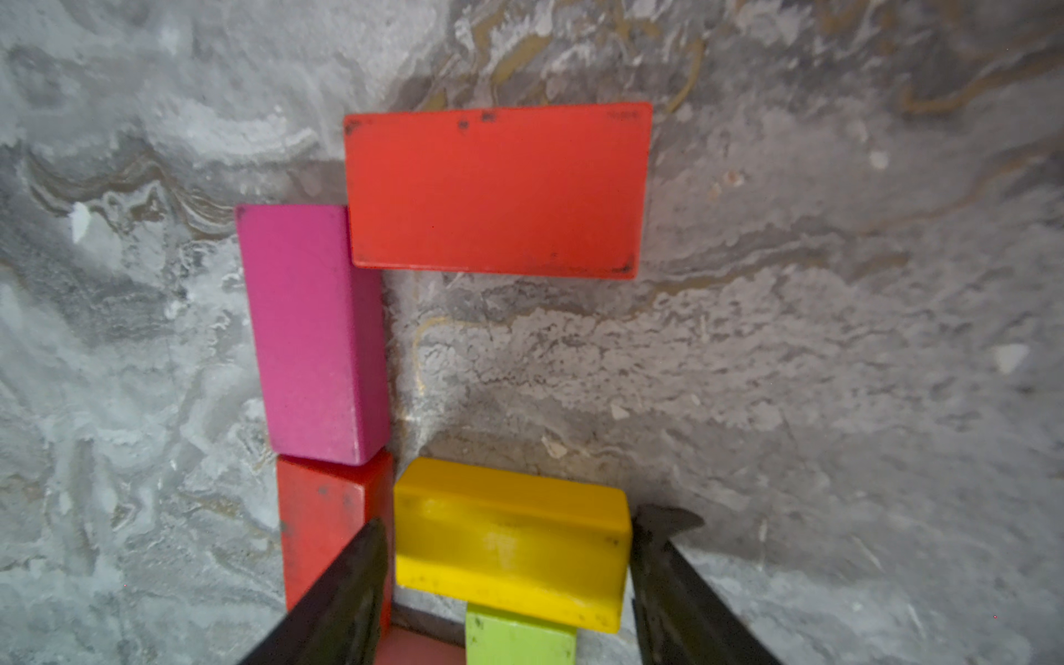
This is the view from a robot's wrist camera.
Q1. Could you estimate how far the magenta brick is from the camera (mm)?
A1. approx. 86 mm

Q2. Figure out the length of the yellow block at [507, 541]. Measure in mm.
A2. approx. 56 mm

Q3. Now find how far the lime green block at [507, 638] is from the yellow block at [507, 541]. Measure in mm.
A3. approx. 31 mm

